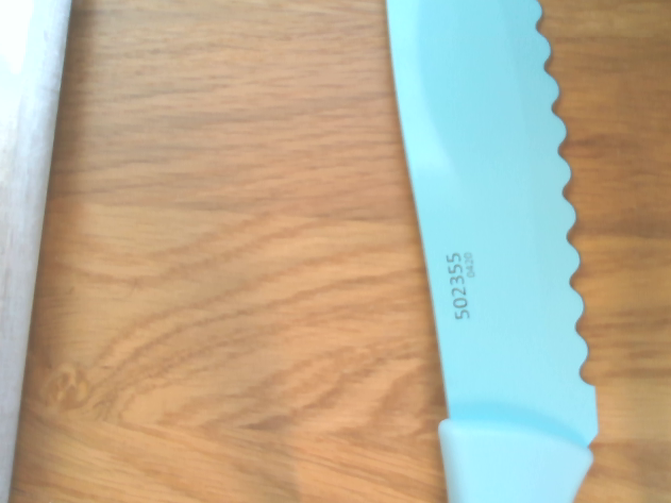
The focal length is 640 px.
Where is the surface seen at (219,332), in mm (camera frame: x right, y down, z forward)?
(-26, 18, 144)

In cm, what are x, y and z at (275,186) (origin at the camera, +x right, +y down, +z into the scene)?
(-1.4, -1.5, 14.6)

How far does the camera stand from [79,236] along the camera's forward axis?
5.69 inches

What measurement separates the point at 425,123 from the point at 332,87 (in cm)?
2.3

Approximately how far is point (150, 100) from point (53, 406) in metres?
0.071

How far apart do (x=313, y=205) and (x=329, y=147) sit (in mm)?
14

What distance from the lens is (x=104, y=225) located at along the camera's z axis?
0.145 m

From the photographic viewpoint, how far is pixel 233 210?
0.146 meters

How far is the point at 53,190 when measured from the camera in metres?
0.145

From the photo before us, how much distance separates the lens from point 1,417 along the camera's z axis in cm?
13.0

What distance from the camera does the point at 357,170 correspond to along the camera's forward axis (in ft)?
0.483

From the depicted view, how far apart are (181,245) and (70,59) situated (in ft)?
0.163

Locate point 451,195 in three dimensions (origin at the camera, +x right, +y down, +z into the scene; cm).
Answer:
(2.6, -1.3, 14.4)

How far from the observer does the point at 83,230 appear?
5.69 inches

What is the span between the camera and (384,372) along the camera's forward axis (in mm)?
144

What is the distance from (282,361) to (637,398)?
0.079 metres

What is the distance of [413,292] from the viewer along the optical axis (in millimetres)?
145
